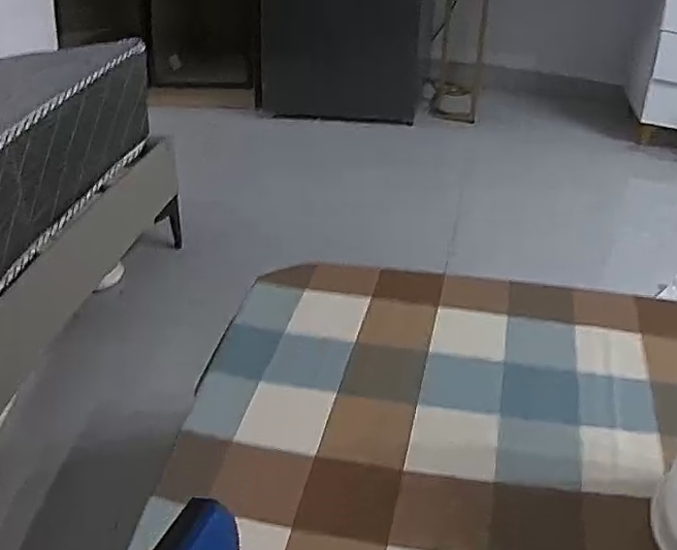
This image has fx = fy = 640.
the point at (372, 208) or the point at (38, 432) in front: The point at (38, 432)
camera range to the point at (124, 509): 79.8 cm
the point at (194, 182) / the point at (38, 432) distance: 84.5 cm
